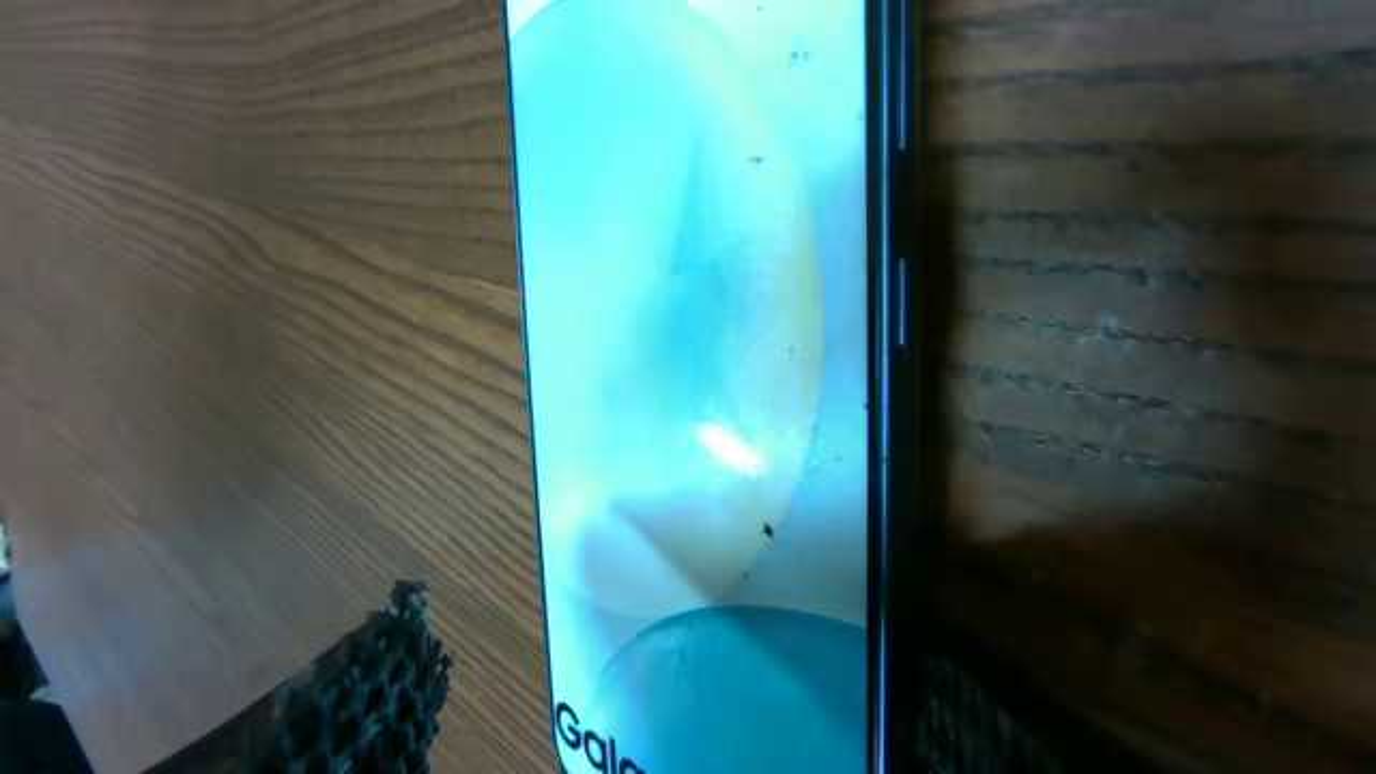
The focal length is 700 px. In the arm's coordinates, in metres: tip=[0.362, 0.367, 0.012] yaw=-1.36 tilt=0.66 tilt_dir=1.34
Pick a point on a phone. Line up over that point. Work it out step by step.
Phone: at (710, 110)
Going straight down, the gripper lands at: (732, 601)
Error right in the image ≈ -0.003 m
Error up in the image ≈ 0.071 m
Image right, in the arm's axes = (cos(yaw), sin(yaw)) = (cos(-1.36), sin(-1.36)) = (0.209, -0.978)
Image up, in the arm's axes = (-sin(yaw), cos(yaw)) = (0.978, 0.209)
Move = error right × image right + error up × image up = -0.003 × (0.209, -0.978) + 0.071 × (0.978, 0.209) = (0.069, 0.018) m
Goal = tip + move = (0.362, 0.367) + (0.069, 0.018) = (0.431, 0.385) m
Length of the move = √(0.069² + 0.018²) = 0.071 m
Lined up already (within 0.02 m)? 0.071 ≥ 0.02, so no
